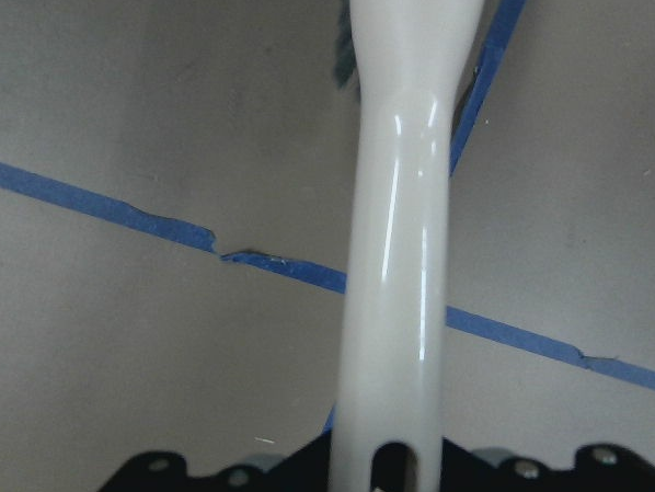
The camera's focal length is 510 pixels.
Query: Compare the depth of point (x=283, y=327) and point (x=3, y=121). Which is farther?
Result: Point (x=283, y=327) is the more distant one.
Query: Judging by depth only, is point (x=39, y=49) nearer to the viewer than point (x=264, y=408)? Reply YES or NO.
Result: YES
Query: How far into the scene is point (x=173, y=273), counting from the camera?
Result: Roughly 22.4 cm from the viewpoint.
